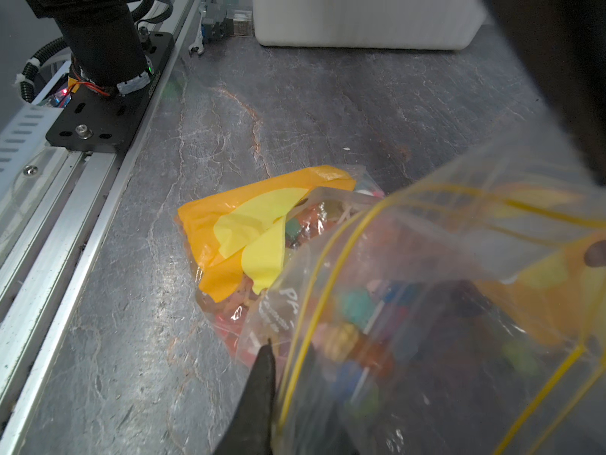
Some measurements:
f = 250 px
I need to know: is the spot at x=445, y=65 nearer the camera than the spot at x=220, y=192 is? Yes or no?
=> No
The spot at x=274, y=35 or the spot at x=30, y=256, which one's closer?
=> spot at x=30, y=256
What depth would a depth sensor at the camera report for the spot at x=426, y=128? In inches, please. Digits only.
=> 11.6
